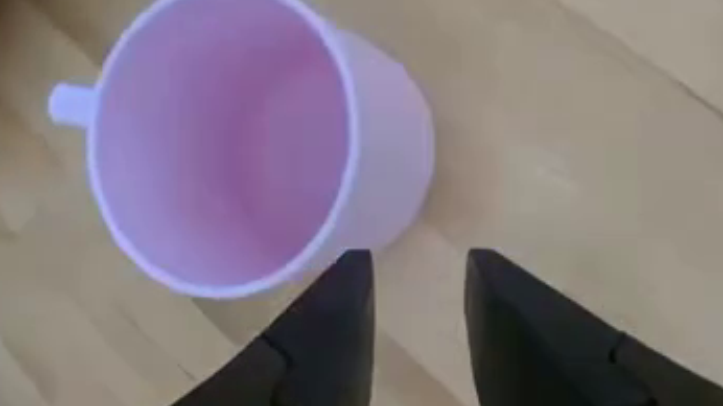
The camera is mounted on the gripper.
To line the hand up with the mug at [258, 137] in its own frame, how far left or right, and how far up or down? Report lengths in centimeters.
5.3 cm to the left, 2.9 cm down
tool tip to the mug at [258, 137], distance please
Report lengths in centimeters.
Around 16.8 cm
